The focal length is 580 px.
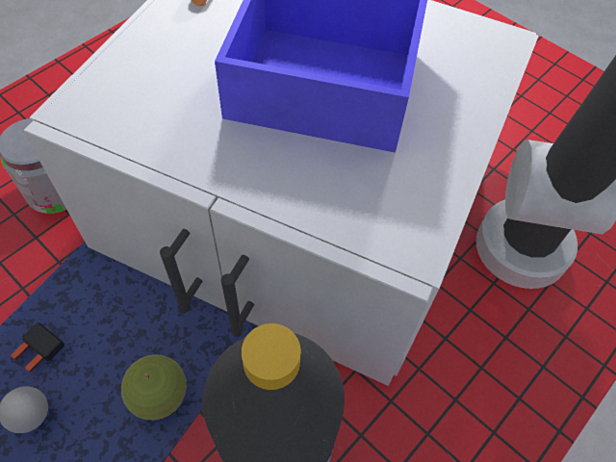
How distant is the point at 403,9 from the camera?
1.738 feet

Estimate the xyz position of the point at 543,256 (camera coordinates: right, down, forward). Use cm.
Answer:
(26.2, 2.8, 65.1)

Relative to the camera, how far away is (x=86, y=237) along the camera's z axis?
0.653 metres

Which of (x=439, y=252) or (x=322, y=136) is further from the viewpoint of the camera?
(x=322, y=136)

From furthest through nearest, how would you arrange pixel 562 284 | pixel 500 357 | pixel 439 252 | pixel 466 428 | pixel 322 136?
pixel 562 284 > pixel 500 357 > pixel 466 428 > pixel 322 136 > pixel 439 252

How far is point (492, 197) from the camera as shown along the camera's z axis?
2.423 ft

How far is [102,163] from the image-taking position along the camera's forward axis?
0.492 meters

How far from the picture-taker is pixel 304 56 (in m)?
0.566

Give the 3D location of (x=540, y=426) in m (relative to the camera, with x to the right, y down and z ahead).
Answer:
(0.234, 0.197, 0.587)

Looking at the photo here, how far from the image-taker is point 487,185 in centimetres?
74.9

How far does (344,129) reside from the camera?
0.498 meters

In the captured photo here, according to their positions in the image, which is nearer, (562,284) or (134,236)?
(134,236)

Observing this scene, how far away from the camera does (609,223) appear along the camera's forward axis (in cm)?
56.5

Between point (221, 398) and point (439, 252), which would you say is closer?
point (221, 398)

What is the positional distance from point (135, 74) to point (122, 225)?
146 millimetres

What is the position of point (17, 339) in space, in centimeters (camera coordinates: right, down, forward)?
(-30.7, 11.5, 61.8)

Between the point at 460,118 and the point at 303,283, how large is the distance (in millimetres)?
207

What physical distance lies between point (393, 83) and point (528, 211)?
182 mm

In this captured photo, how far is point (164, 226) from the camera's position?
53.6 cm

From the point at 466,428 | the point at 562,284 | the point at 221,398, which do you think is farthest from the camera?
the point at 562,284

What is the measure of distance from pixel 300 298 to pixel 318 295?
0.086ft

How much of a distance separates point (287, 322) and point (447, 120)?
249 millimetres

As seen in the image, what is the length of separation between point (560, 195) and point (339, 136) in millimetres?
224
